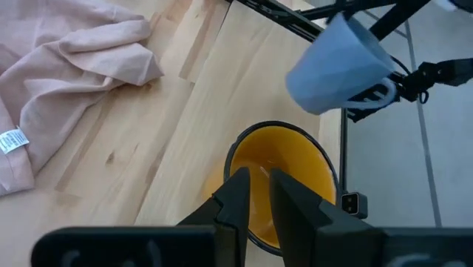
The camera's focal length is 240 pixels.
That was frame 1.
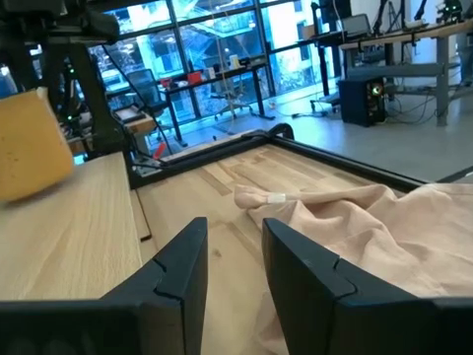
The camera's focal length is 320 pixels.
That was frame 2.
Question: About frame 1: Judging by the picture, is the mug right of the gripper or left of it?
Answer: right

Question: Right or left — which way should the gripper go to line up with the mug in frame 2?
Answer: left

